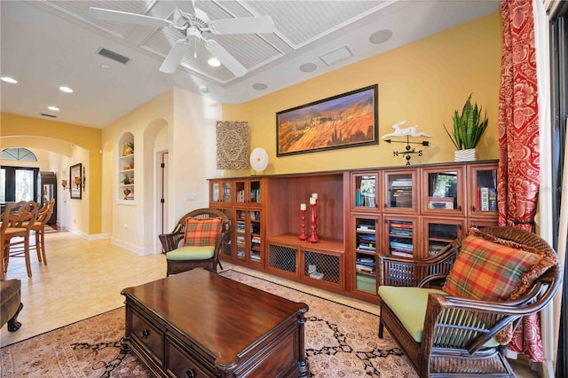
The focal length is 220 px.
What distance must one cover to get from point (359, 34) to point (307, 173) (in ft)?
5.49

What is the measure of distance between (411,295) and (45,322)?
3.25 metres

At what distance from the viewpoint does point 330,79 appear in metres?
3.31

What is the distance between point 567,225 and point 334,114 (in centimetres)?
251

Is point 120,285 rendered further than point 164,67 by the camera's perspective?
Yes

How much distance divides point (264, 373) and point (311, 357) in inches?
23.7

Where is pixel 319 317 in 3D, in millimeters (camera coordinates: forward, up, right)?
(2207, -1259, 353)

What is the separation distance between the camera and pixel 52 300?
8.45 feet

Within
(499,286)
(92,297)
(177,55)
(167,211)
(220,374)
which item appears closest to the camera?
(220,374)

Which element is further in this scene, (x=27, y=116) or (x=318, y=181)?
(x=27, y=116)

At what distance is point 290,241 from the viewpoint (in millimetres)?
3129

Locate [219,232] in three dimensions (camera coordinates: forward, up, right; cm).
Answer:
(334, -65, -96)

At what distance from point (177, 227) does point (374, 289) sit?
3014mm

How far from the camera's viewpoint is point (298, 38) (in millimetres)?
2598

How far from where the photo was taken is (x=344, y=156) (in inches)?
125

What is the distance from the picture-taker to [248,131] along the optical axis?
4273 millimetres

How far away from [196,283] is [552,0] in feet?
10.6

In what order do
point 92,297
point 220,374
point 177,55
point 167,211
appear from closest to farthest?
1. point 220,374
2. point 177,55
3. point 92,297
4. point 167,211

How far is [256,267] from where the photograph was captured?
3.47 m

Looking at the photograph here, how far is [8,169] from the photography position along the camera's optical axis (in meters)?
8.34

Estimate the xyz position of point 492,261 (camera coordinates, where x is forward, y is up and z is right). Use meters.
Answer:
(1.37, -0.44, 1.27)

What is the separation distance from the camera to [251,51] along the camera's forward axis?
2875 millimetres

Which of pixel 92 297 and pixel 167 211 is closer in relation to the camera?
pixel 92 297
